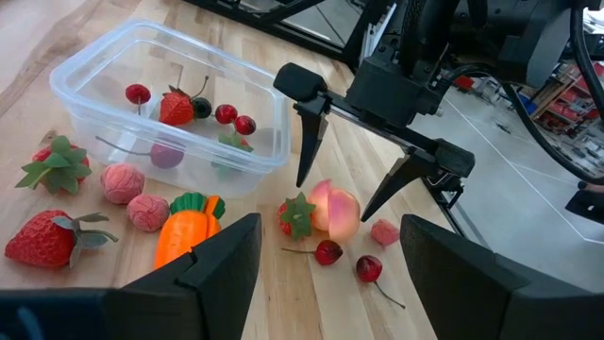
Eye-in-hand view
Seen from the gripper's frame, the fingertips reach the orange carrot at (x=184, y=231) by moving 8.6 centimeters to the left, 4.5 centimeters down and 7.1 centimeters forward.
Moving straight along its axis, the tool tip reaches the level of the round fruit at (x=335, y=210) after 15.6 centimeters.
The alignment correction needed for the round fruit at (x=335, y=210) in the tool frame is 1.8 centimeters to the right and 7.3 centimeters down.
